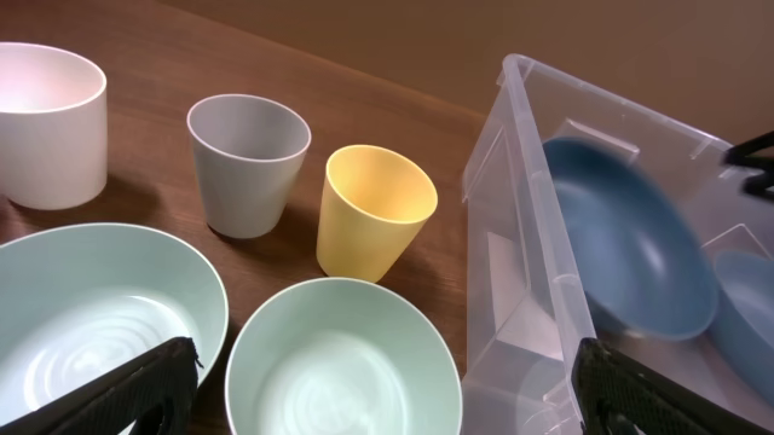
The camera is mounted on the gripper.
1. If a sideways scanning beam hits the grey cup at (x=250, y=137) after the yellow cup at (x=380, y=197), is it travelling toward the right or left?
Left
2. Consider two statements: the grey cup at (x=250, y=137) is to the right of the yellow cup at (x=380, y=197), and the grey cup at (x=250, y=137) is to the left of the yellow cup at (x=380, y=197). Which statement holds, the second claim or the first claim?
The second claim
